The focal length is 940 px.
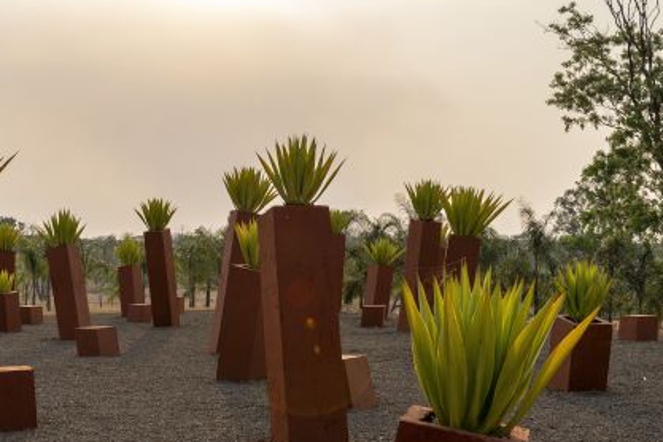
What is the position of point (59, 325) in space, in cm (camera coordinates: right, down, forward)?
(-482, 185, 1632)

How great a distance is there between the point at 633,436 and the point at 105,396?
208 inches

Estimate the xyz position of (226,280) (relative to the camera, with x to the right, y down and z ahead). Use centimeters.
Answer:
(-140, 79, 1230)

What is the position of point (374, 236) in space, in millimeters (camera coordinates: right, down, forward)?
(1357, 501, 30453)

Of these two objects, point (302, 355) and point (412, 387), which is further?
point (412, 387)

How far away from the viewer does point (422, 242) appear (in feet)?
54.6

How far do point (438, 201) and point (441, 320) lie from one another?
13.1 m

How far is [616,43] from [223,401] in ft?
67.3

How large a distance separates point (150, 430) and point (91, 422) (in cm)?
74

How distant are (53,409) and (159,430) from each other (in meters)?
1.65

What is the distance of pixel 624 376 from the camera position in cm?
1172

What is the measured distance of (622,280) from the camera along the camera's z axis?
112 feet

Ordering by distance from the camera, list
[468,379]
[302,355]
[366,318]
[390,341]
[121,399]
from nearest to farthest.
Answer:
[468,379] → [302,355] → [121,399] → [390,341] → [366,318]

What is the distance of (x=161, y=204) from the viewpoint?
1772 centimetres

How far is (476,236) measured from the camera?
16.0 meters

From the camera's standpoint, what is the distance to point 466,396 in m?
3.59

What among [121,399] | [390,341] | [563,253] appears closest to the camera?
[121,399]

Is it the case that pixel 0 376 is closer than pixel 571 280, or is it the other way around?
pixel 0 376

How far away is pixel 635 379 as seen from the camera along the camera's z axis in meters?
11.5

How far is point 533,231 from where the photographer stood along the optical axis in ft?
105

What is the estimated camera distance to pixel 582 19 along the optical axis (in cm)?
2706

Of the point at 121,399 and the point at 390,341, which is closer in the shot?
the point at 121,399

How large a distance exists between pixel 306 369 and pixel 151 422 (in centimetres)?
199
